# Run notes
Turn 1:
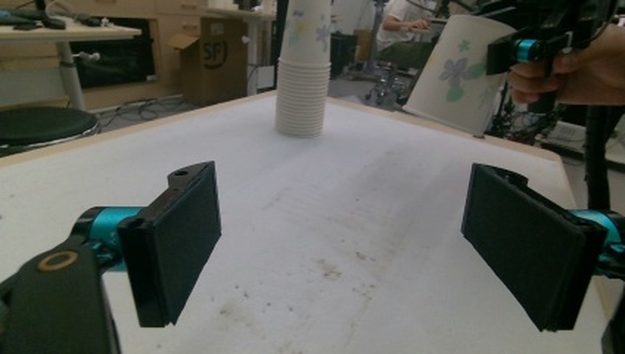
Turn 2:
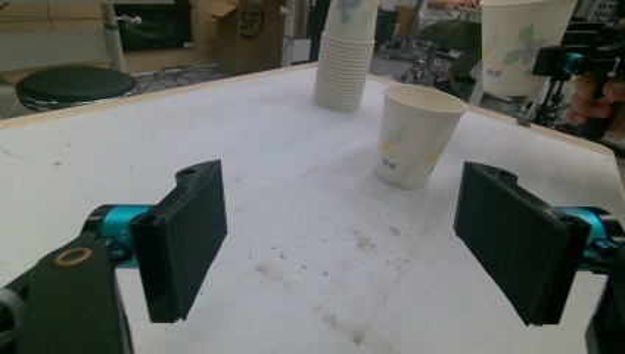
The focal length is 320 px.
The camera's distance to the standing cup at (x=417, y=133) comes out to twenty-seven centimetres.
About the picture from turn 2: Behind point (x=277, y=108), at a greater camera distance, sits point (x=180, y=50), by two hundred ten centimetres.
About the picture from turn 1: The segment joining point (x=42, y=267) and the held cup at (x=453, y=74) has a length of twenty-eight centimetres.
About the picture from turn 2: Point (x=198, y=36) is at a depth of two hundred fifty-nine centimetres.
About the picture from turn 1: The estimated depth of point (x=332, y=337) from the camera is eighteen centimetres.
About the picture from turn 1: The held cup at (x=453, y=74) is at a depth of twenty-six centimetres.
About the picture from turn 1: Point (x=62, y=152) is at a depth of thirty-five centimetres.
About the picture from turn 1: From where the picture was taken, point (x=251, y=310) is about twenty centimetres away.
